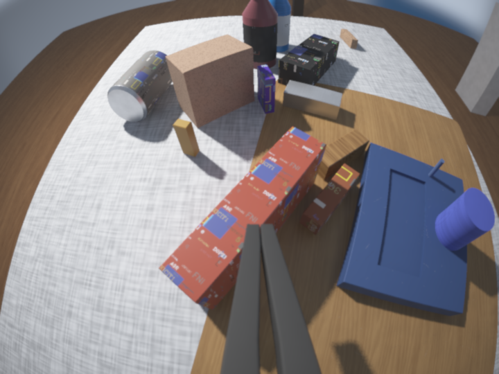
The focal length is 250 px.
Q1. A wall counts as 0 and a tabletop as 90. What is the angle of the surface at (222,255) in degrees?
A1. 90

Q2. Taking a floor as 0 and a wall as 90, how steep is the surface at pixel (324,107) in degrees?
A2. 90

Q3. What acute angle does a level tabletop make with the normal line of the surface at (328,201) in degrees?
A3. 90

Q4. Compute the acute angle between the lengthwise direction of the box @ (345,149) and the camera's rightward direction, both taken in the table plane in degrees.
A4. 33

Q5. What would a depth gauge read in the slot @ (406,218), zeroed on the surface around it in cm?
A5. 0.4

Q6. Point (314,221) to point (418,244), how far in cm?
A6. 12.2

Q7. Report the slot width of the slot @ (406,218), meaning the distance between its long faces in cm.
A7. 5.3

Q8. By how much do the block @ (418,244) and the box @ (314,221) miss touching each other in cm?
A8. 0.8

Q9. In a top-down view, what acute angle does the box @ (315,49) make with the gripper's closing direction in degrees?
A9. 56

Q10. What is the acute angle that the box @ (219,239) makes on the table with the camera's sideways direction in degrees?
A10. 52

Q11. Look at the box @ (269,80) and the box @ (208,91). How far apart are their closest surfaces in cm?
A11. 0.6

